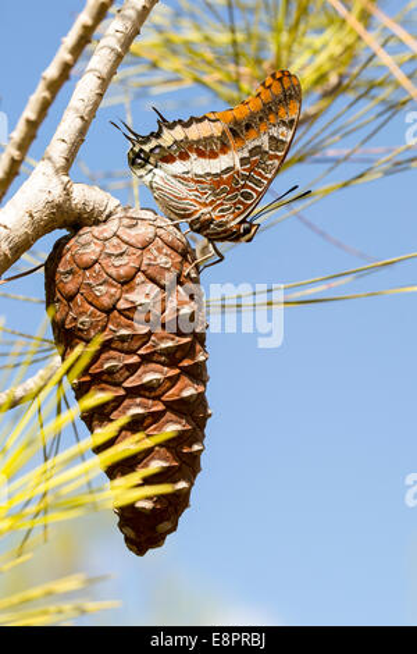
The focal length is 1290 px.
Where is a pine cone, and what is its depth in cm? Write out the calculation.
Pixel: (135, 351)
Opposite edges: (113, 217), (171, 532)
Apparent span = sqrt((171 - 113)**2 + (532 - 217)**2) = 320 px
Real span ~ 8.4 cm
Depth = focal length * real span / apparent span = 1290 * 8.4 / 320 = 33.9 cm
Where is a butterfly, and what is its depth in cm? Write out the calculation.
Pixel: (220, 160)
Opposite edges: (160, 208), (300, 96)
Apparent span = sqrt((300 - 160)**2 + (208 - 96)**2) = 179 px
Real span ~ 5.1 cm
Depth = focal length * real span / apparent span = 1290 * 5.1 / 179 = 36.8 cm
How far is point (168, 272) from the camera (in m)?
0.344
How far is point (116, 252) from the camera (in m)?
0.341
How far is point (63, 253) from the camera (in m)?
0.343
